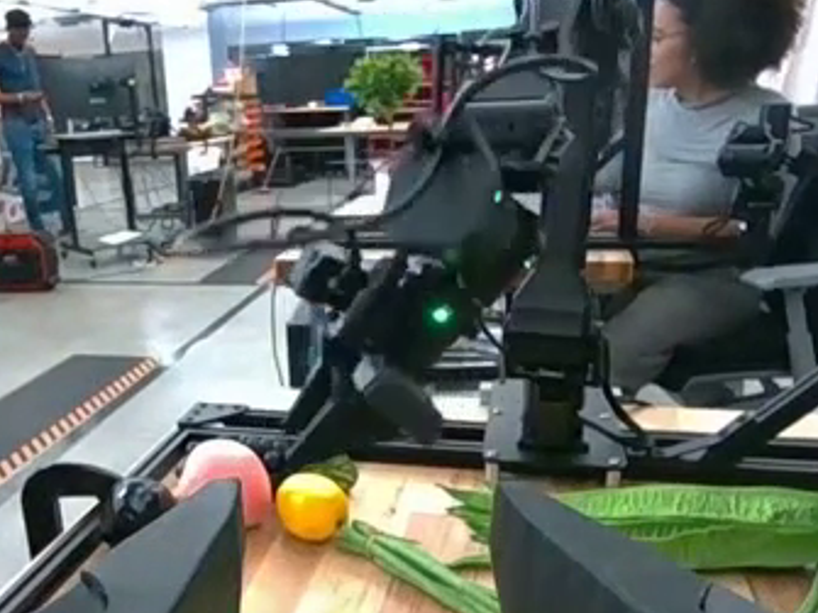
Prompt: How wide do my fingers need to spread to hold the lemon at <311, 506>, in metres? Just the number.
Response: 0.057

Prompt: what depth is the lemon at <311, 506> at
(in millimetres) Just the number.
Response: 625

